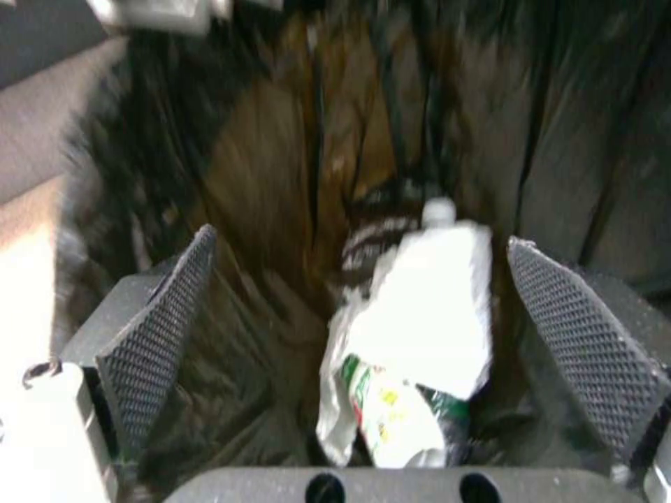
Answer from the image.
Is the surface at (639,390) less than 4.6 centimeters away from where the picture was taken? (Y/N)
N
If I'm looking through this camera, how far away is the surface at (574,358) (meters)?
About 0.09 meters
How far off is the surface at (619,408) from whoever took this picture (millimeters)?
About 73 millimeters
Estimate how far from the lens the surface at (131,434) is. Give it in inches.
About 3 inches
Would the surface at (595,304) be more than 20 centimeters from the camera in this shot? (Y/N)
N
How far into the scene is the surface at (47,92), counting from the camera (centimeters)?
About 62 centimeters
